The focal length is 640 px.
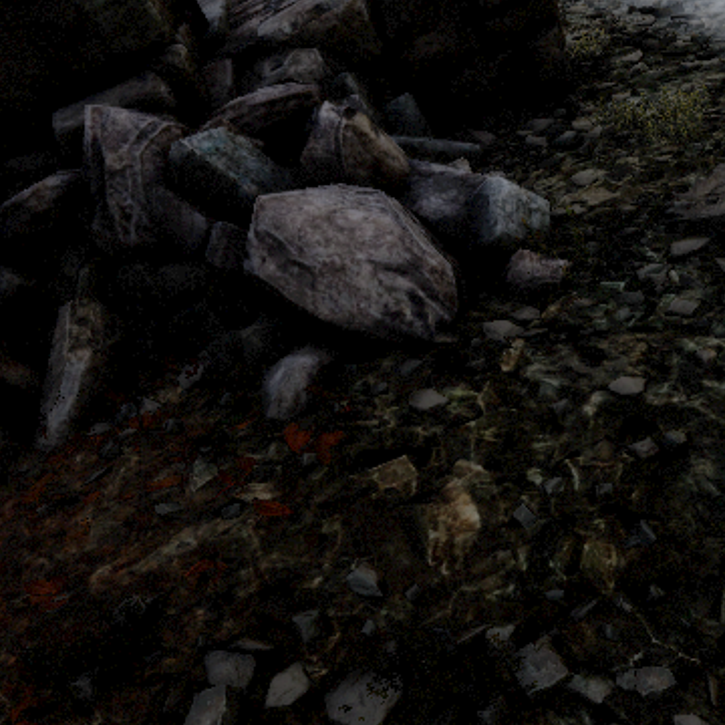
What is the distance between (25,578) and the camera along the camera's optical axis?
2142mm

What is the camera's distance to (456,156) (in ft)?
13.9

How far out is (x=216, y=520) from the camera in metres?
2.16

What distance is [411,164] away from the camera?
12.0ft

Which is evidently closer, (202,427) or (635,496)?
(635,496)

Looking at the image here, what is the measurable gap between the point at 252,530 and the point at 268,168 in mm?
2177

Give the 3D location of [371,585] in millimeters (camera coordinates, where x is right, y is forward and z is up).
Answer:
(26, 1719, -618)

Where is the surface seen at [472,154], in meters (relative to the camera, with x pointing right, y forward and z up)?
(0.71, 4.22, 1.26)

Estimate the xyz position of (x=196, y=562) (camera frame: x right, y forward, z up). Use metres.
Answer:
(-0.50, 2.02, -0.63)

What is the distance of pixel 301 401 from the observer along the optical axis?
256 centimetres

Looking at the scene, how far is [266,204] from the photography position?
300 centimetres

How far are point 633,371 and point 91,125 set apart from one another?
2839mm

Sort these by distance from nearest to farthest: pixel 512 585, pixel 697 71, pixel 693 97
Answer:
pixel 512 585 < pixel 693 97 < pixel 697 71

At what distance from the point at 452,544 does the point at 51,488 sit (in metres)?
1.55

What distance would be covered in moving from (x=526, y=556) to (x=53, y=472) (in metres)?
1.78

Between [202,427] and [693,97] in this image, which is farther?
[693,97]

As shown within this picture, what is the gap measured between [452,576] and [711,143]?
326 centimetres

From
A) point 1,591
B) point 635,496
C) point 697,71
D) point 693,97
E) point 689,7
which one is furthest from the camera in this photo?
point 689,7

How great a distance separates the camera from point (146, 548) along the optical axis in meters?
2.13

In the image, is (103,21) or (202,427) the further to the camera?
(103,21)

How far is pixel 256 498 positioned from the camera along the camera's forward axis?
6.97 feet

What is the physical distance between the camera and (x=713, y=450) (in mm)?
1836

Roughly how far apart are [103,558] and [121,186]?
2033 millimetres
